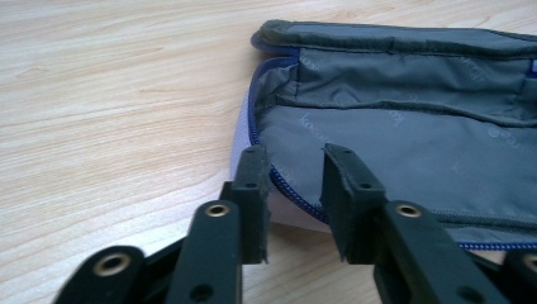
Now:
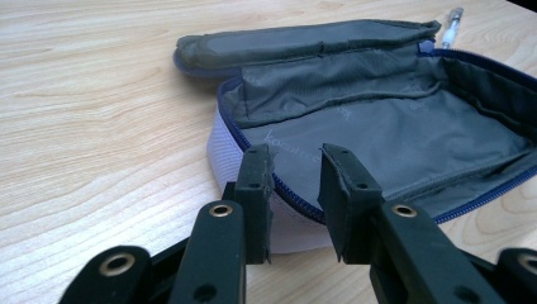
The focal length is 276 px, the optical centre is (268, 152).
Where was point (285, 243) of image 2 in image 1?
hidden
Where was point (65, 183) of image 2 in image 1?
[193, 173]
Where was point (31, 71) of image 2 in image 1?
[148, 68]
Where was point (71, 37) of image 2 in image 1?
[177, 36]
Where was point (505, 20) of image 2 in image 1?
out of view
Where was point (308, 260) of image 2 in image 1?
hidden
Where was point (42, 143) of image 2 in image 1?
[168, 135]
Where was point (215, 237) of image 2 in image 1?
on the gripper
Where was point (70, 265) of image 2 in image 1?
hidden
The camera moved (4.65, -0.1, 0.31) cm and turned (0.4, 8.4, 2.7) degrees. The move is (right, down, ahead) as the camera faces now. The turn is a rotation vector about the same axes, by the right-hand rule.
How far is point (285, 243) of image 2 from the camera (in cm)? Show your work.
Same point in image 1: hidden, so can't triangulate
Estimated depth ≈ 12.7 cm
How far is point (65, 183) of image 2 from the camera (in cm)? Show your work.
Same point in image 1: (193, 173)
Lens distortion: small
Corrected for the turn = (193, 173) rotated by (-0.4, -8.4, -2.7) degrees = (149, 181)
Shift in x = 149 - 65 = 84 px
Pixels from centre = 149 - 268 = -119 px
Depth = (focal length · move right - pixels from centre · move ahead) / shift = (276 · 4.65 - (-119) · 0.31) / 84 = (1283.4 - (-36.89)) / 84 = 1320.29 / 84 = 15.7 cm
